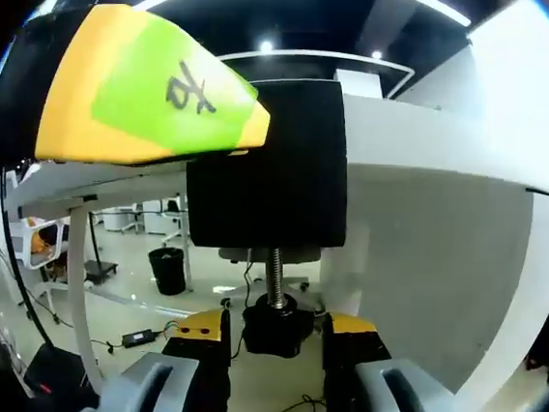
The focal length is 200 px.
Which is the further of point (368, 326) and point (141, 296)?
point (141, 296)

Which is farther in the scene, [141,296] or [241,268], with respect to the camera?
[241,268]

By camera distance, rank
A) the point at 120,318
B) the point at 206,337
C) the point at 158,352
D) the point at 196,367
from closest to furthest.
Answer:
the point at 196,367, the point at 206,337, the point at 158,352, the point at 120,318

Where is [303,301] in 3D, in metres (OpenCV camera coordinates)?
(0.178, 0.581, 1.141)

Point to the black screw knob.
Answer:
(276,327)

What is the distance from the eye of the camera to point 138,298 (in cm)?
108.1

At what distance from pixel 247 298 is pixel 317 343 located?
549 mm

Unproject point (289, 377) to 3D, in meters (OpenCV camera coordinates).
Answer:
(0.053, 0.673, 0.589)

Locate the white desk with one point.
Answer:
(426, 135)

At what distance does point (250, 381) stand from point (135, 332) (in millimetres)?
645

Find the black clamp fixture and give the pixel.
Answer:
[267, 164]

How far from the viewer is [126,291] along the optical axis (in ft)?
3.70

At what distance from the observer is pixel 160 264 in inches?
46.66

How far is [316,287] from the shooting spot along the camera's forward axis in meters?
1.30

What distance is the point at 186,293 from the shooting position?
1242 mm

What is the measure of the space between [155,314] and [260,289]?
71.2 cm

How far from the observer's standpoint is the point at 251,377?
23.31 inches

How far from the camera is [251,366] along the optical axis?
657 mm

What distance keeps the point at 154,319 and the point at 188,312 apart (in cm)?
22.7

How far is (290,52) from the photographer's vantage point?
2372 millimetres
